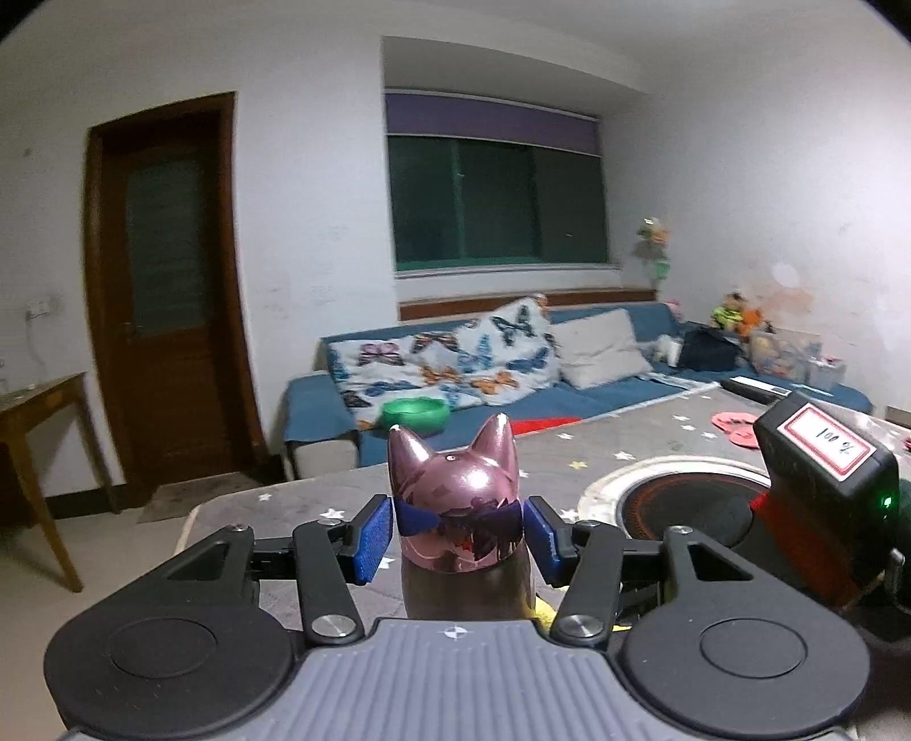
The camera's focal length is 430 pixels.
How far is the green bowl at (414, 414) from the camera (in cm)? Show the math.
Actual span: about 28.1 cm
Opposite edges: (381, 409), (446, 420)
Apparent span = sqrt((446 - 381)^2 + (420 - 409)^2) = 66 px
Distance from the camera = focal length * actual span / apparent span = 430 * 28.1 / 66 = 183.1 cm
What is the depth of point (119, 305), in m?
1.930
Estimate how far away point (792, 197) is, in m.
1.837
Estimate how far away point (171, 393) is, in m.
2.242
